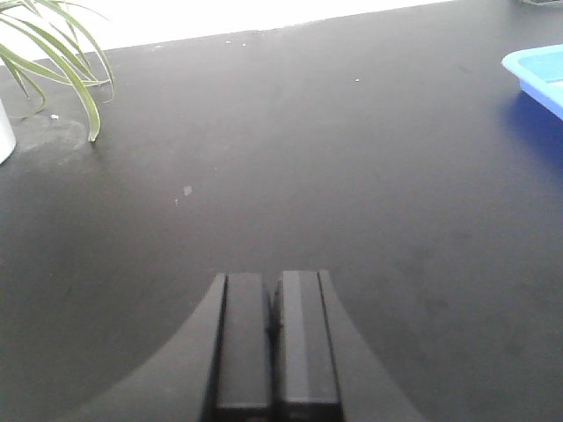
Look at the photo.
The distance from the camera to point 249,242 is 33.3 cm.
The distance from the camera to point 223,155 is 44.1 cm.
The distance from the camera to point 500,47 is 56.9 cm.
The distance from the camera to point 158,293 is 30.3 cm.
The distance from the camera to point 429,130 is 42.8 cm.
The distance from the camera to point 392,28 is 68.3 cm.
